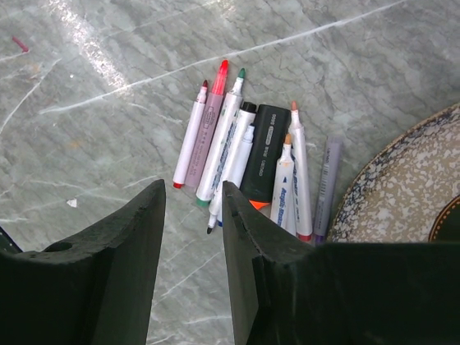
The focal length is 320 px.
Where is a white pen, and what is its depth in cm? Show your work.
Pixel: (189, 142)
Endpoints: (176, 187), (205, 81)
Size in pixels = √((205 - 176)² + (187 - 81)²) = 110 px
Physical size ≈ 8.6 cm
Distance from the camera = focal length × physical size / size in pixels = 320 × 8.6 / 110 = 25.0 cm
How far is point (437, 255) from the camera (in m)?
0.033
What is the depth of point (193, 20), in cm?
24.0
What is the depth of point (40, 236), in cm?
29.1
